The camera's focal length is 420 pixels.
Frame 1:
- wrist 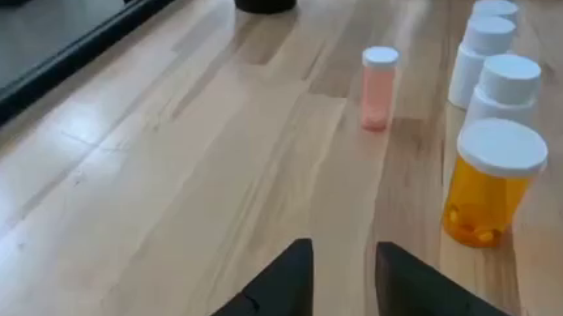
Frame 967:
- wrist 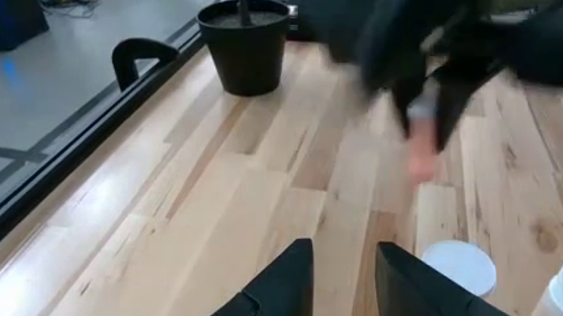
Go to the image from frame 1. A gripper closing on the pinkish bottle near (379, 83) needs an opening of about 2.3 cm.
